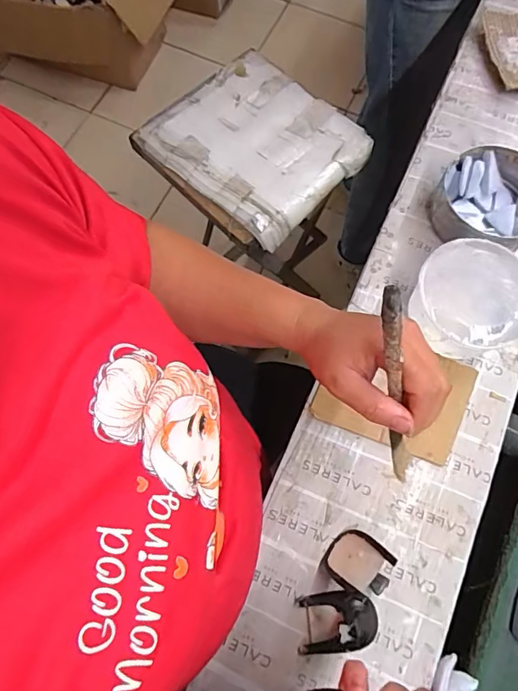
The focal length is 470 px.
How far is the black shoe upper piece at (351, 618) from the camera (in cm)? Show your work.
Edge pixels: (295, 603), (373, 603)
Physical size across the line of sight ≈ 6.8 cm
Size in pixels = 373 - 295 = 78 px
Depth = focal length * physical size / size in pixels = 470 * 6.8 / 78 = 41.0 cm
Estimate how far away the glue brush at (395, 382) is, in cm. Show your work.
Edge pixels: (390, 285), (399, 480)
Physical size across the line of sight ≈ 13.1 cm
Size in pixels = sqrt((399 - 390)^2 + (480 - 285)^2) = 195 px
Depth = focal length * physical size / size in pixels = 470 * 13.1 / 195 = 31.6 cm
